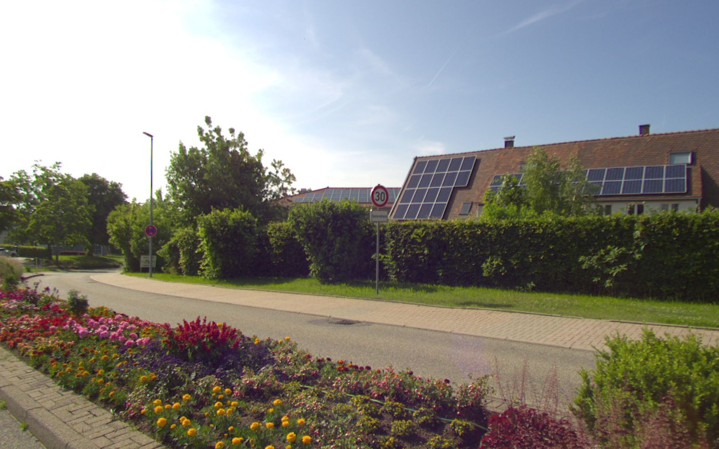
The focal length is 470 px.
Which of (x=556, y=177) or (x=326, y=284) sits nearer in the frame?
(x=326, y=284)

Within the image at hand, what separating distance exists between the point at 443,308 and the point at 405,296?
1623mm

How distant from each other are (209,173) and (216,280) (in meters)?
9.87

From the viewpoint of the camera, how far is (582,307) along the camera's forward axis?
10631 millimetres

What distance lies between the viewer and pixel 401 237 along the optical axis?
55.8 feet

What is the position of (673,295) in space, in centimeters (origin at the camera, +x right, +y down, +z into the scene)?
(784, 173, 1238)

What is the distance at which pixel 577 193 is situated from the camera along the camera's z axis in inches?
742

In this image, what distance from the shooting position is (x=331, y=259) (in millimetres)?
16013

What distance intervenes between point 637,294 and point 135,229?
98.9 feet

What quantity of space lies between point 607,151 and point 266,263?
2451 centimetres

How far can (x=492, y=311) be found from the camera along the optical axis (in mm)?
10366

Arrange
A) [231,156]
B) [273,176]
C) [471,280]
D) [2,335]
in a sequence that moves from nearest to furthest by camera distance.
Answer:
[2,335] → [471,280] → [231,156] → [273,176]

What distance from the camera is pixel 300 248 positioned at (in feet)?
63.6

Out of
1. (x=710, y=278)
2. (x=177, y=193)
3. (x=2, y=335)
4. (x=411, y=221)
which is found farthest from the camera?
(x=177, y=193)

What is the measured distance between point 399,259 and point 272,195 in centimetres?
989

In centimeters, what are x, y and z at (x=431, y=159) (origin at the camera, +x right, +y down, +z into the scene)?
(593, -529, 4013)

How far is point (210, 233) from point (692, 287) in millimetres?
16203

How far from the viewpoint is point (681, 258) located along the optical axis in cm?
1218

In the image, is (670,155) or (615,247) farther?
(670,155)

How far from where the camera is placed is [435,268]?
1621 centimetres

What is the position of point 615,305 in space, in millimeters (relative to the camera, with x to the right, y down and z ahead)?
(5792, 1805, 11133)

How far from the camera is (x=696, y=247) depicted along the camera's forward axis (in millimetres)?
12094

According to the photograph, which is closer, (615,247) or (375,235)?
(615,247)
